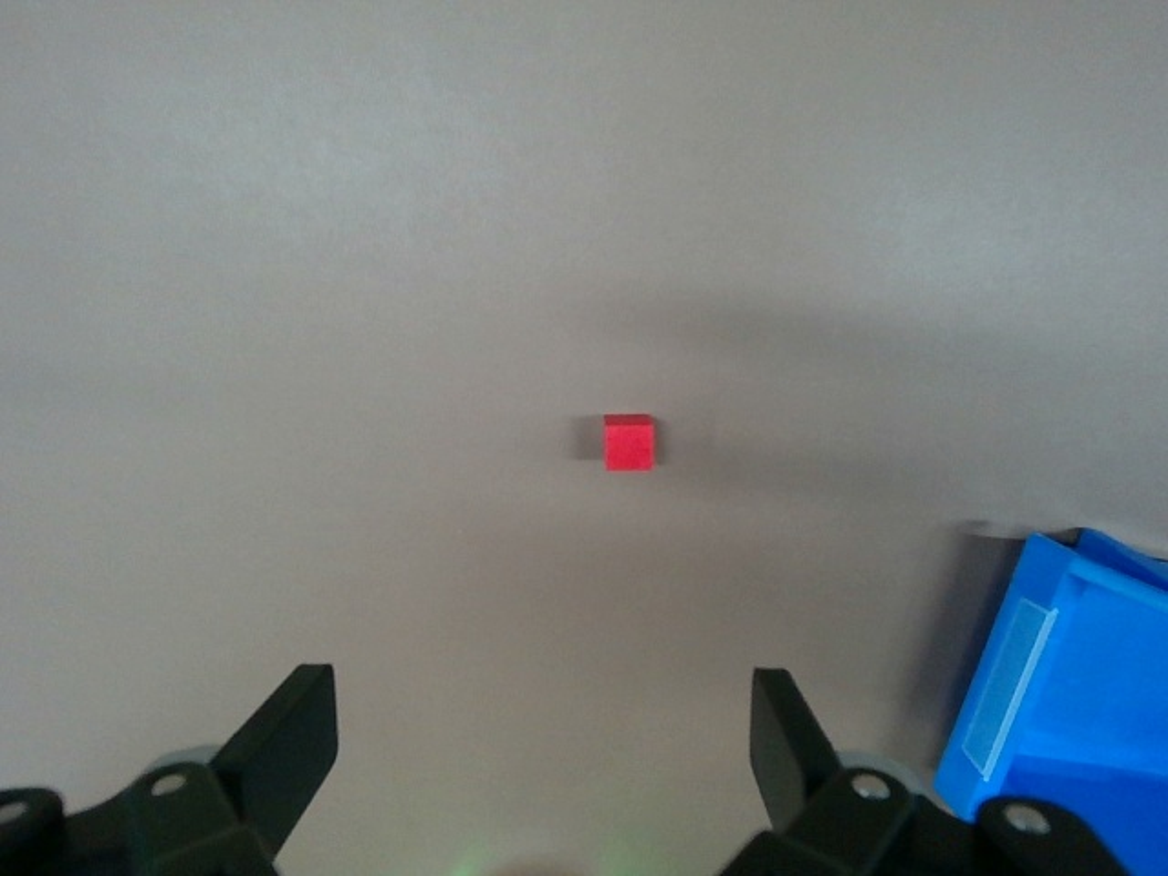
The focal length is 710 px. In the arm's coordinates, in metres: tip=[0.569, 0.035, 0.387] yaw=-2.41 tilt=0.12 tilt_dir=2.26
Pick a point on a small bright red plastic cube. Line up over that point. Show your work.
Small bright red plastic cube: at (626, 429)
Where the gripper would land: (578, 420)
Gap right in the image ≈ 0.036 m
Gap up in the image ≈ -0.002 m
Image right, in the arm's axes = (cos(yaw), sin(yaw)) = (cos(-2.41), sin(-2.41)) = (-0.744, -0.668)
Image up, in the arm's axes = (-sin(yaw), cos(yaw)) = (0.668, -0.744)
Move = gap right × image right + gap up × image up = 0.036 × (-0.744, -0.668) + (-0.002) × (0.668, -0.744) = (-0.028, -0.023) m
Goal = tip + move = (0.569, 0.035) + (-0.028, -0.023) = (0.541, 0.012) m
Length of the move = √((-0.028)² + (-0.023)²) = 0.036 m
Lined up to begin with (within 0.02 m)? 0.036 ≥ 0.02, so no
